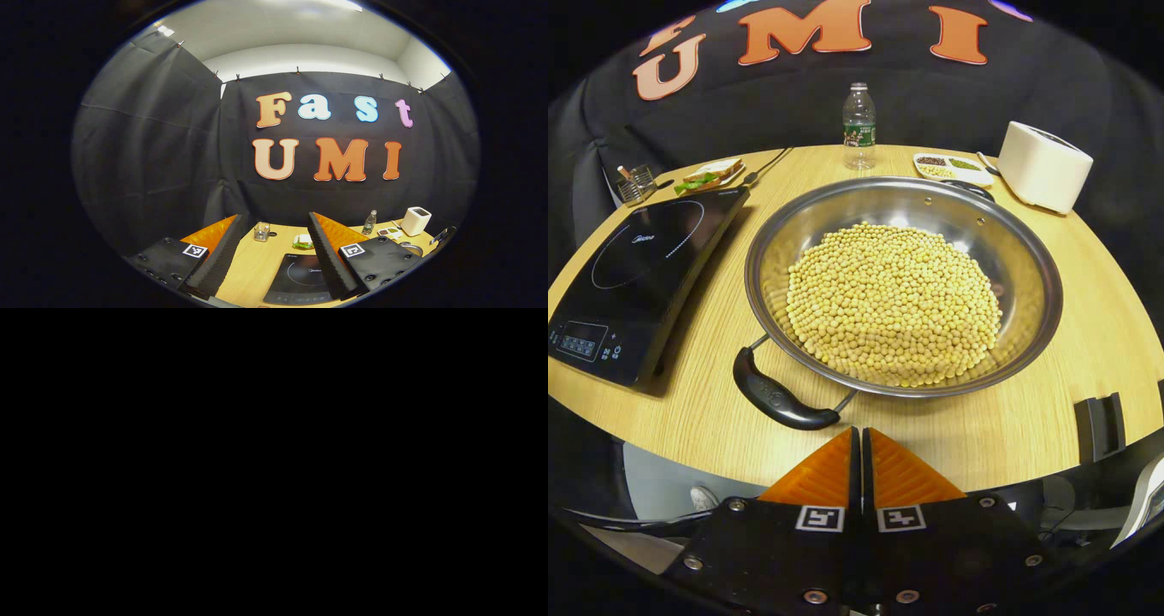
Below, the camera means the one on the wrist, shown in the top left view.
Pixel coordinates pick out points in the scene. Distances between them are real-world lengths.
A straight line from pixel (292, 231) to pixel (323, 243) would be 80.5 cm long.
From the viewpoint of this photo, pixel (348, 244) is 7.1 cm away.
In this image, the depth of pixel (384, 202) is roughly 65.1 cm.
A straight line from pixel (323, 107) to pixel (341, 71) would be 51.4 cm long.
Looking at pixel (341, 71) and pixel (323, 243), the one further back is pixel (341, 71).
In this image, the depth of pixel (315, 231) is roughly 10.5 cm.
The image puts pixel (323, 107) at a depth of 81.8 cm.
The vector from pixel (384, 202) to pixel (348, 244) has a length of 95.3 cm.
